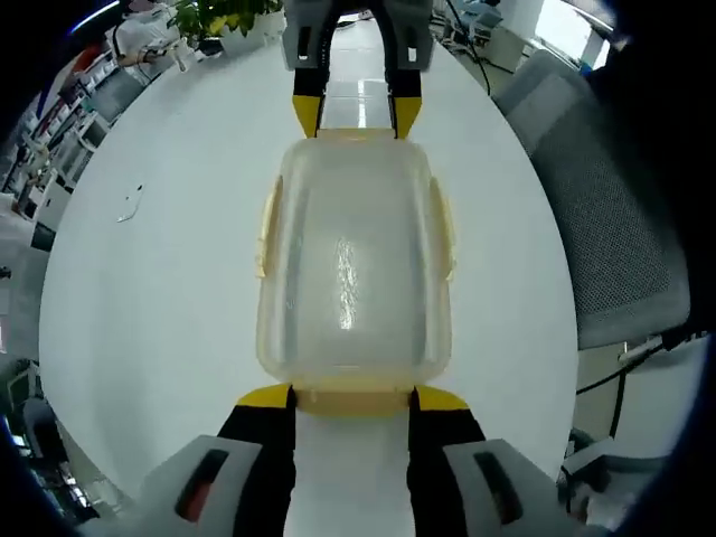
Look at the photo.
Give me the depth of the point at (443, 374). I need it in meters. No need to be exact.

0.17 meters

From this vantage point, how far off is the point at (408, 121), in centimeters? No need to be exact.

15 centimeters

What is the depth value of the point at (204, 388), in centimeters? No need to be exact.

16 centimeters

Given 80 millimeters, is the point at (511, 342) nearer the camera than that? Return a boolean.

False

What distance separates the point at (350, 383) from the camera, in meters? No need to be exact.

0.11 meters

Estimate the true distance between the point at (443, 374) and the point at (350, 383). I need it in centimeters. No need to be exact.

9 centimeters

